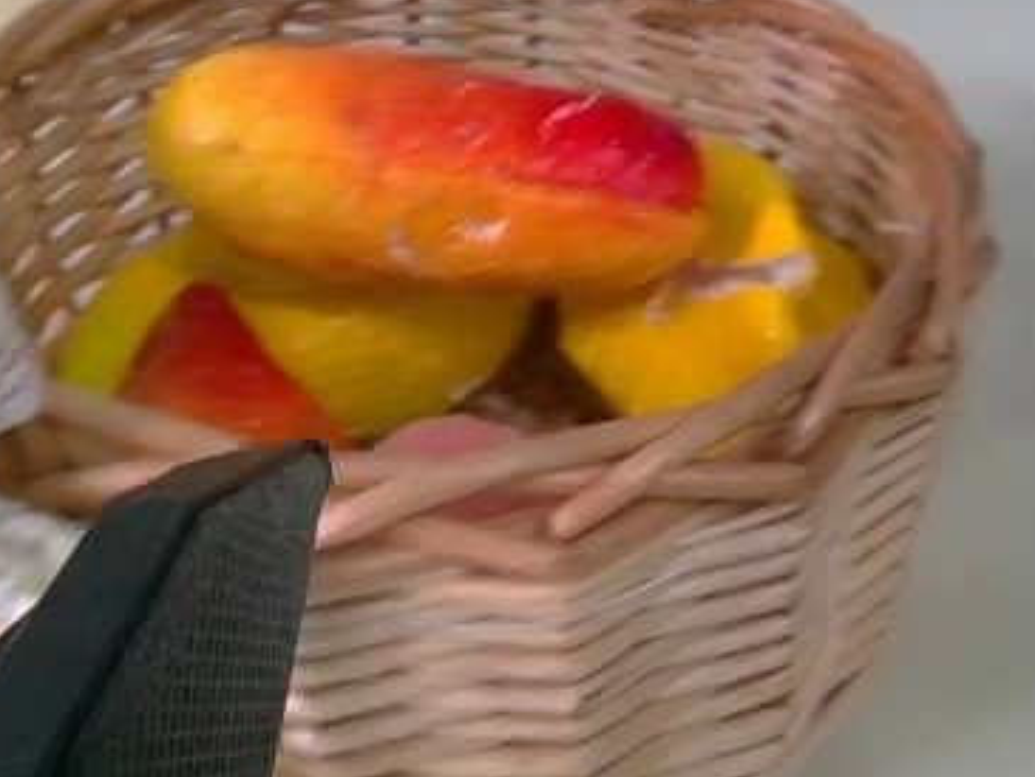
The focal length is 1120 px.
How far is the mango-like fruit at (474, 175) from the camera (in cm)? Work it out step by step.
True size ≈ 11.0 cm
Endpoints: (150, 143), (703, 198)
Size in the image = √((703 - 150)² + (198 - 143)²) = 556 px
Depth = focal length · true size / size in the image = 1120 · 11.0 / 556 = 22.2 cm
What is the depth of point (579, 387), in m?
0.247
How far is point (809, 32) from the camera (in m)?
0.241
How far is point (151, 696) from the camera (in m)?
0.068
